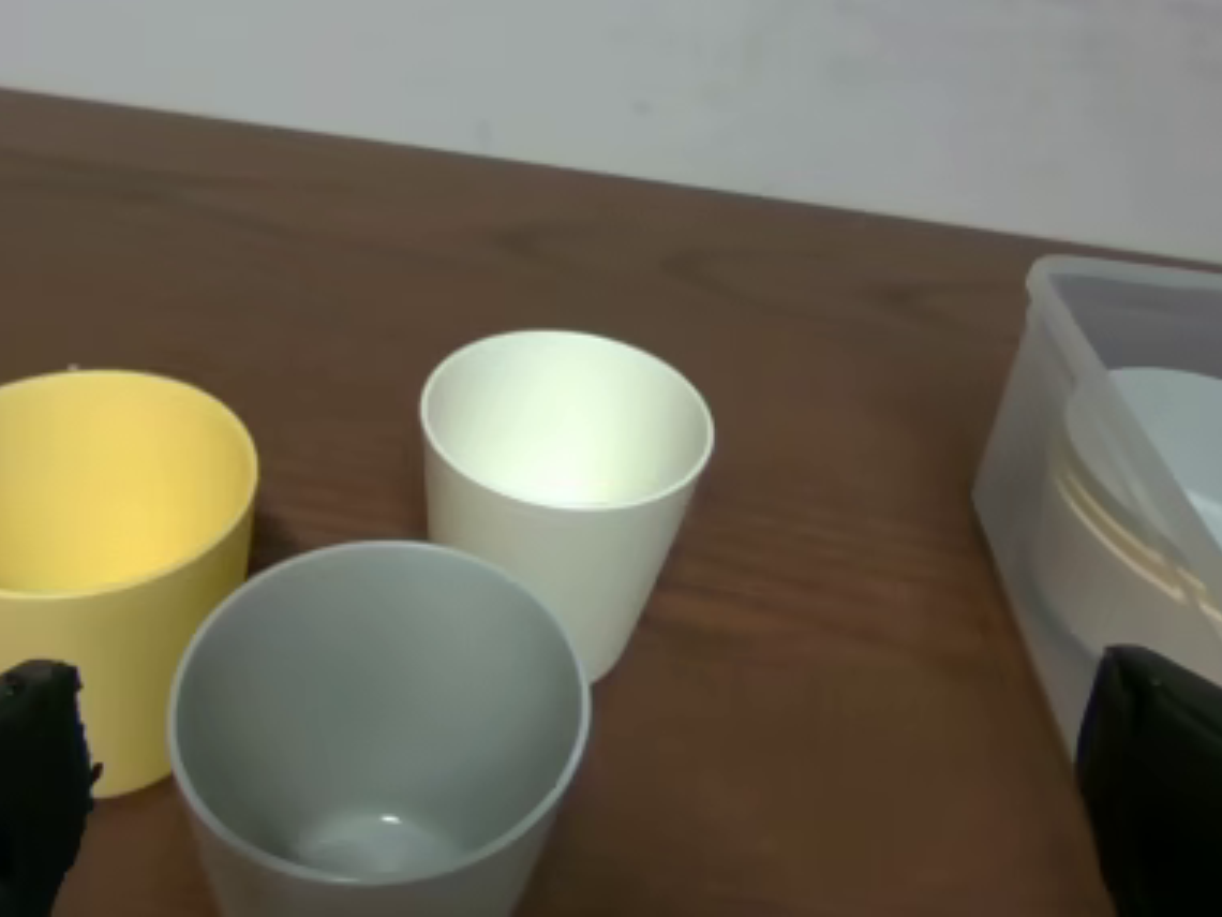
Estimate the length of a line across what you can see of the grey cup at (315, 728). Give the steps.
Actual span ≈ 7.6 cm
Edge pixels: (168, 728), (590, 728)
Span in pixels = 590 − 168 = 422 px
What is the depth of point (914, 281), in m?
0.549
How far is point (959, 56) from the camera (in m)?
0.566
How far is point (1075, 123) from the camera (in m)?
0.582
